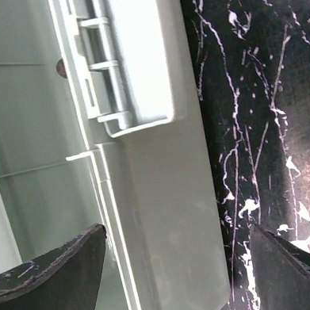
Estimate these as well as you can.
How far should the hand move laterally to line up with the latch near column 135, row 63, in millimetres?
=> 20 millimetres left or so.
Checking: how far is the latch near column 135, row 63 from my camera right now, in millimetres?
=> The latch near column 135, row 63 sits about 147 millimetres away.
